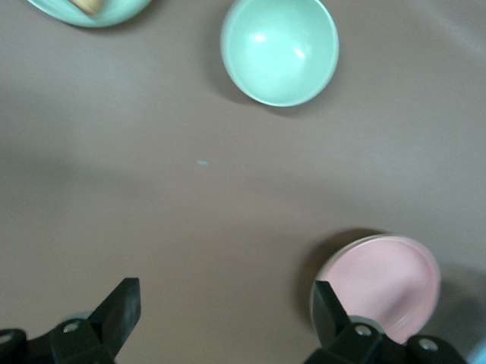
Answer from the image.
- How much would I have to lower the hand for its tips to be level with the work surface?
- 26.5 cm
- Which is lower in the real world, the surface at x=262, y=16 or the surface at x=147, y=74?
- the surface at x=147, y=74
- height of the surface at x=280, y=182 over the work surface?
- 0.0 cm
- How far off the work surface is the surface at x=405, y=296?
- 1.9 cm
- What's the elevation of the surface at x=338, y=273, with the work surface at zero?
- 2.2 cm
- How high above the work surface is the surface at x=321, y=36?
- 3.3 cm
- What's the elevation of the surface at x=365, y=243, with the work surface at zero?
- 3.5 cm
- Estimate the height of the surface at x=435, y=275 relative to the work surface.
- 2.2 cm
